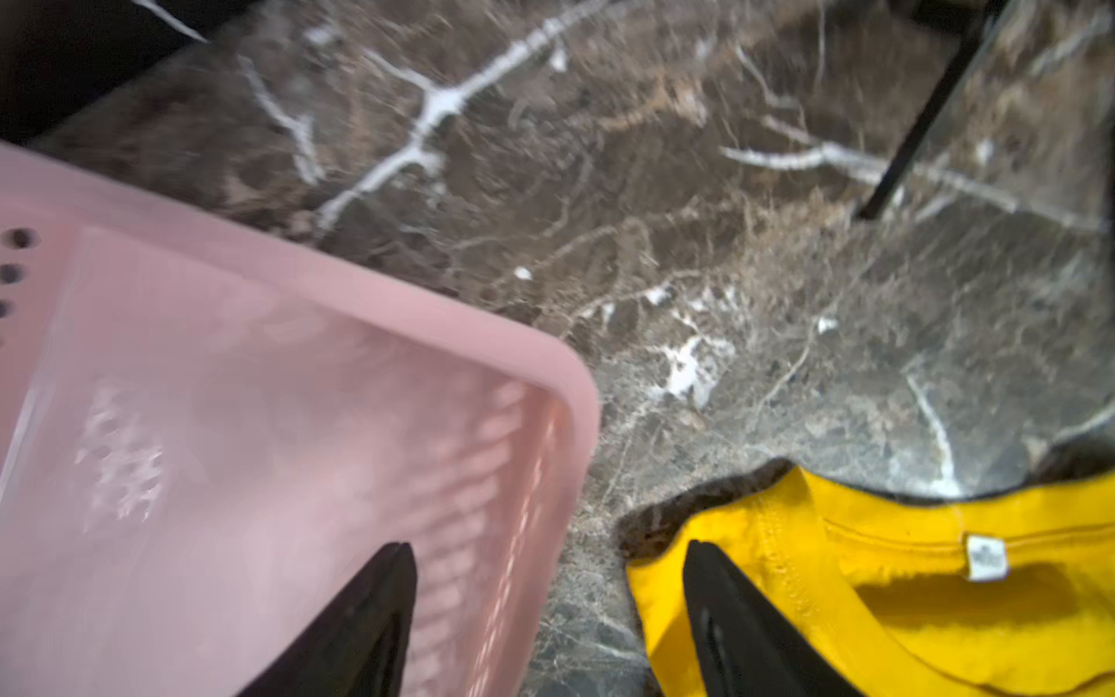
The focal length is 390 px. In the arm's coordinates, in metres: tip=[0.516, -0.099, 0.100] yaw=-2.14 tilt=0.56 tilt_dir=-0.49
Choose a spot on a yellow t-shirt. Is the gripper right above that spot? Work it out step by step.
Yellow t-shirt: at (964, 615)
Going straight down, the gripper lands at: (559, 478)
Offset right in the image ≈ 0.158 m
Offset up in the image ≈ -0.046 m
Image right, in the arm's axes = (cos(yaw), sin(yaw)) = (cos(-2.14), sin(-2.14)) = (-0.539, -0.842)
Image up, in the arm's axes = (-sin(yaw), cos(yaw)) = (0.842, -0.539)
Move = offset right × image right + offset up × image up = 0.158 × (-0.539, -0.842) + (-0.046) × (0.842, -0.539) = (-0.124, -0.108) m
Goal = tip + move = (0.516, -0.099) + (-0.124, -0.108) = (0.392, -0.207) m
Distance to move = √((-0.124)² + (-0.108)²) = 0.164 m
Lined up (within 0.02 m)? 0.164 ≥ 0.02, so no
